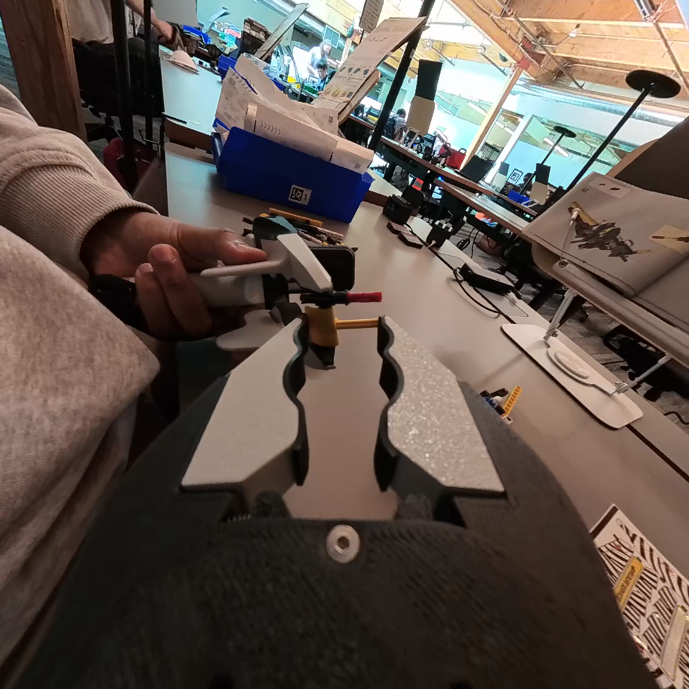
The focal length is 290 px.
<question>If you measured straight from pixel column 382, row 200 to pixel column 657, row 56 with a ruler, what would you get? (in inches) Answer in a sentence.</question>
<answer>A string stretched from pixel column 382, row 200 to pixel column 657, row 56 would measure 253.0 in.</answer>
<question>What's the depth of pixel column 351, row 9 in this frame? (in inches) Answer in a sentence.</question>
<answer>The distance between the lens and pixel column 351, row 9 is 181.1 in.</answer>
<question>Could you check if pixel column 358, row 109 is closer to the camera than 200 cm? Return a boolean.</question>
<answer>False</answer>
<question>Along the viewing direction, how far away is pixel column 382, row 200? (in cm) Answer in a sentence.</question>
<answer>Looking through the camera, pixel column 382, row 200 is about 91.0 cm away.</answer>
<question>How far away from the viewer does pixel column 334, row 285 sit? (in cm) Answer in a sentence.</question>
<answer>The range from the camera to pixel column 334, row 285 is 28.6 cm.</answer>
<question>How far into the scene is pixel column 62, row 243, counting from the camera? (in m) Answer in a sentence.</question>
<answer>The distance from the camera to pixel column 62, row 243 is 0.205 m.</answer>
